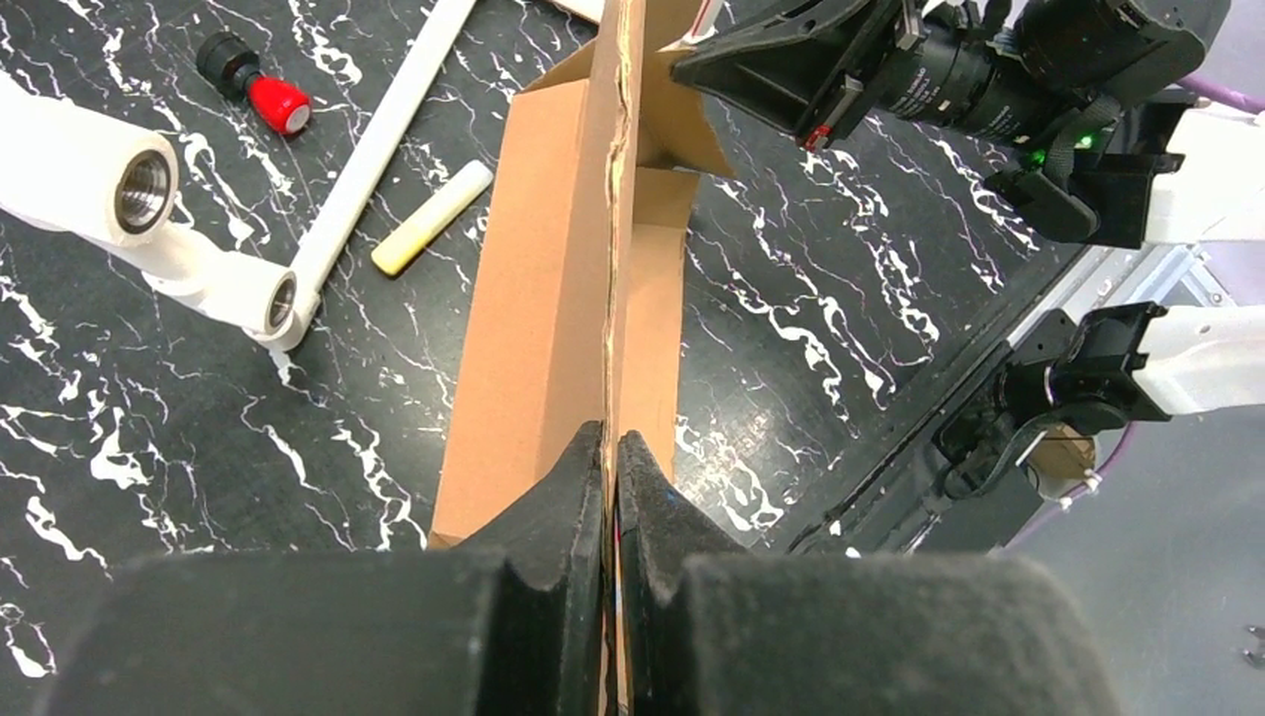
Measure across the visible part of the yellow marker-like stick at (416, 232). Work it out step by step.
Physical size ≈ 12.0 cm
Endpoints: (378, 268), (486, 167)
Size in pixels = √((486 − 378)² + (268 − 167)²) = 148 px
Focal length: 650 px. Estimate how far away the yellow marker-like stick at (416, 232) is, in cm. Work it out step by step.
Depth = focal length × physical size / size in pixels = 650 × 12.0 / 148 = 52.7 cm
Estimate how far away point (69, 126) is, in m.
0.187
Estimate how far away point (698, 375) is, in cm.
54.4
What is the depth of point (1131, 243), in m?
0.365
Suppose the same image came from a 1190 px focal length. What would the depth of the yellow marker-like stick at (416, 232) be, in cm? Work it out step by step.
Depth = focal length × physical size / size in pixels = 1190 × 12.0 / 148 = 96.5 cm
